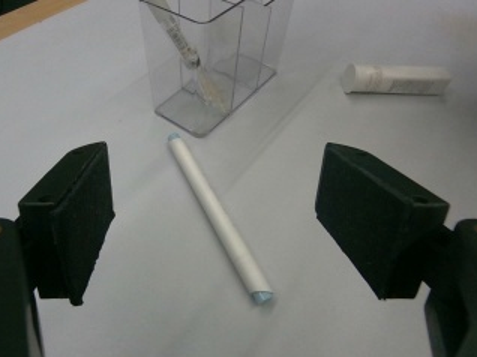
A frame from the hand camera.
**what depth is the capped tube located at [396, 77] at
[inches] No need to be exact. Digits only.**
12

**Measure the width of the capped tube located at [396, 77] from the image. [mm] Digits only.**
24

